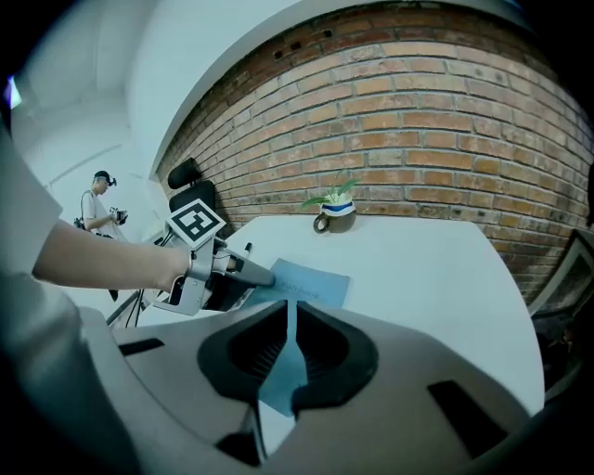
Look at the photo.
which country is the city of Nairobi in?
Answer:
Nairobi is in Kenya.
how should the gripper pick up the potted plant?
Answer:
Grip it gently by the pot rather than the leaves, and keep it upright so nothing spills.
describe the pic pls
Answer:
A fisheye wrist view of an arm with a marker-tagged gripper reaching over a white table toward a flat blue item, with a brick wall behind and someone in a cap standing off to the left.
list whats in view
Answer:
A white table with a potted plant and a flat blue item, a brick wall, a black chair, a person in a cap, and a gripper with a square black-and-white marker.
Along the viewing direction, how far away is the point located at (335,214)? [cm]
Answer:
around 33.0 cm
